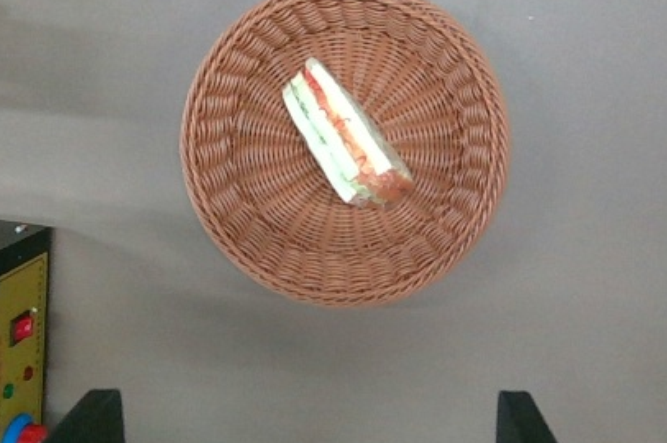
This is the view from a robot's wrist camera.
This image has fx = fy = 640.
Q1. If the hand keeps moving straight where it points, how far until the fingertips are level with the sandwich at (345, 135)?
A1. Counting only the direction the gripper points, the sandwich at (345, 135) is ahead of the jaw tips by 37.0 cm.

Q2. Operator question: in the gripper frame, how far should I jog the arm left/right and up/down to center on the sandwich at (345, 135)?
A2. Aligning the claw with the sandwich at (345, 135) in the gripper's frame takes 0.1 cm right and 4.2 cm up.

